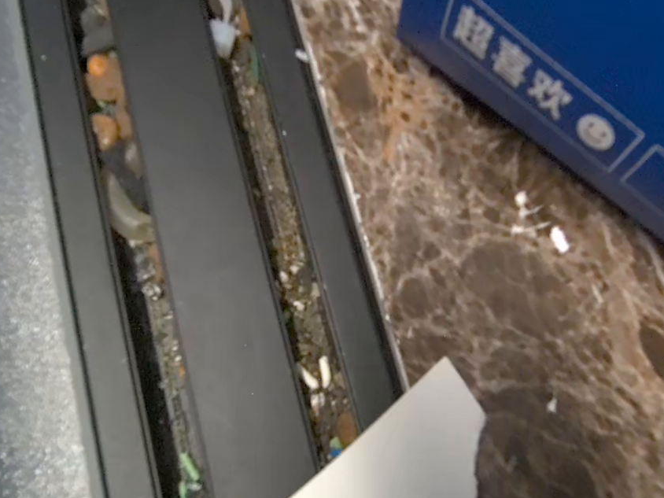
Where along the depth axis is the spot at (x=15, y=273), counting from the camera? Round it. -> Around 11 cm.
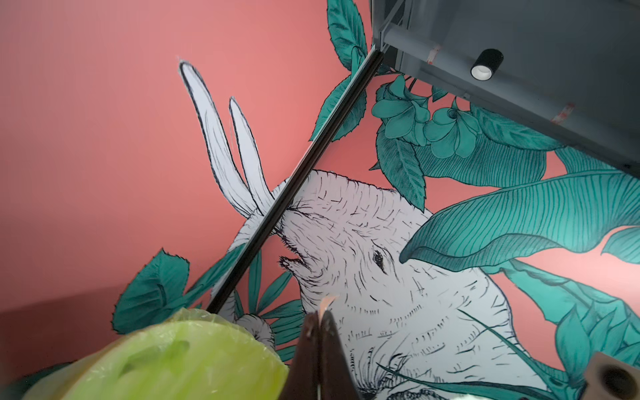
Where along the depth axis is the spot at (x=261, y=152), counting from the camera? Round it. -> Around 52 cm.
